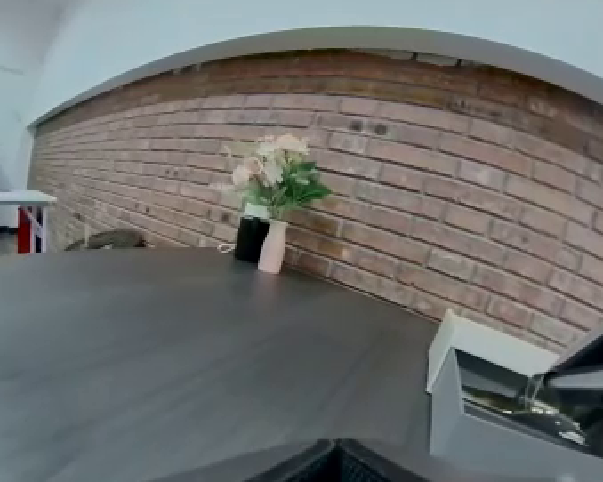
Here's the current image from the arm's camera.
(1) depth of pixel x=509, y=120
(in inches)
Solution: Depth: 21.9 inches.
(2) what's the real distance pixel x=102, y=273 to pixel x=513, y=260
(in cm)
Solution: Somewhere around 84.9 centimeters.
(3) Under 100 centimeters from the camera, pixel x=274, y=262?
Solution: Yes
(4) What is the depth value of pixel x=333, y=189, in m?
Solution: 0.771 meters, roughly.
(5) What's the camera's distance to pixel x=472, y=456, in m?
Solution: 0.134 meters, roughly.
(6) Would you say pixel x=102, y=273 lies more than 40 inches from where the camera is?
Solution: No
